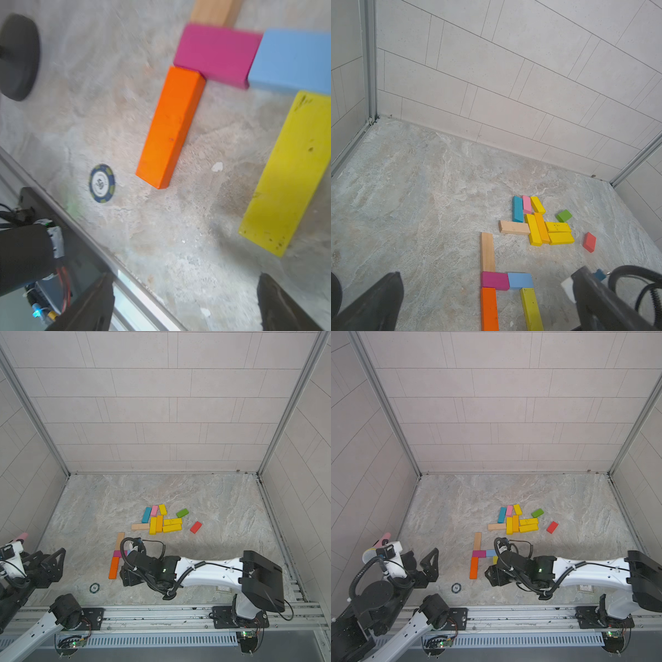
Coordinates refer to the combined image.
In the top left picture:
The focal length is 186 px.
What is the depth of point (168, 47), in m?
0.166
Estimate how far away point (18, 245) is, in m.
0.193
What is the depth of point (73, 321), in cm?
6.5
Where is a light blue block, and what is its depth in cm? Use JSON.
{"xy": [313, 60], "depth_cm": 10.3}
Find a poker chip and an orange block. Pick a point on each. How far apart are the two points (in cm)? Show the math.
Poker chip: pixel (102, 183), depth ≈ 20.6 cm
Orange block: pixel (170, 126), depth ≈ 14.8 cm
Gap in the image plane ≈ 9.2 cm
Depth gap = 20.6 − 14.8 = 5.8 cm
Straight-line distance = √(gap in the image plane² + depth gap²) = √(9.2² + 5.8²) = 10.9 cm
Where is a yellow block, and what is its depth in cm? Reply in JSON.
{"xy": [296, 172], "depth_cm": 10.8}
